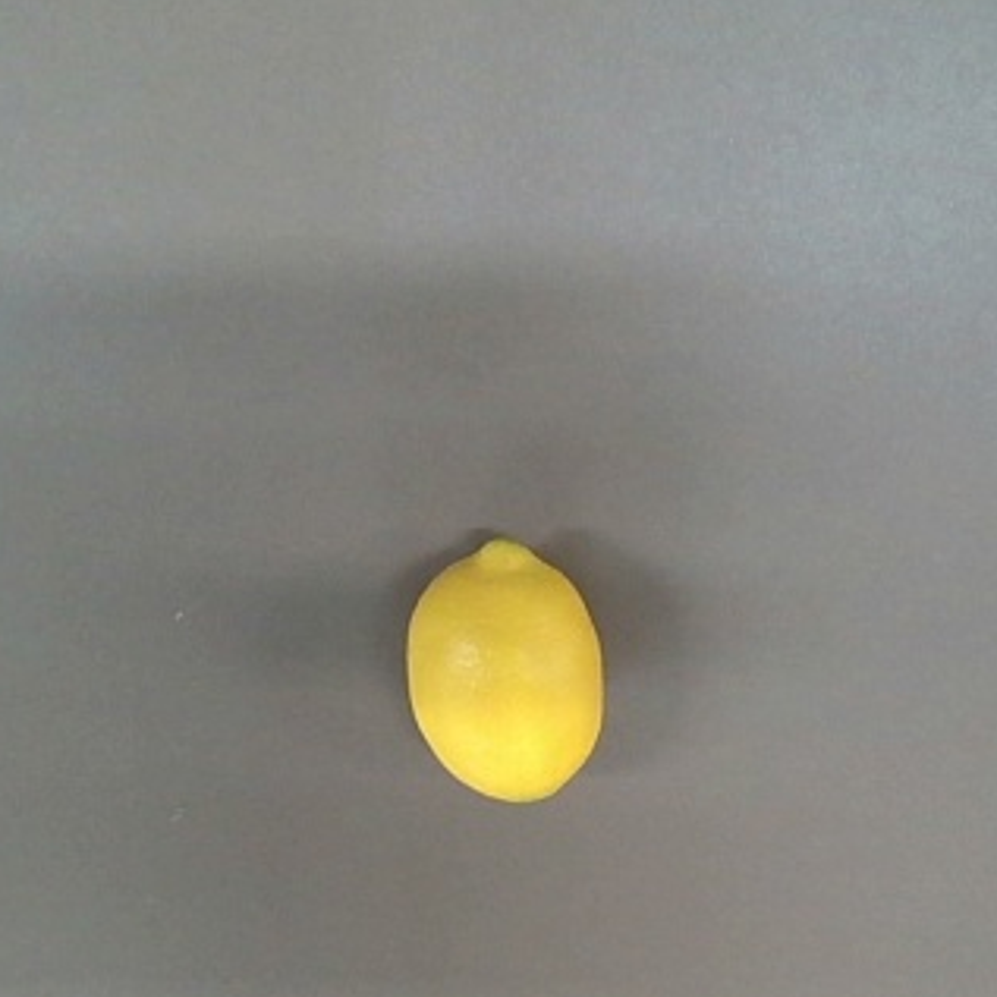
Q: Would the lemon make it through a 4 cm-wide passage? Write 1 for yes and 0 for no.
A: 0
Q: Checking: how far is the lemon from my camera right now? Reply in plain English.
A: In this image, the depth of the lemon is roughly 39.4 cm.
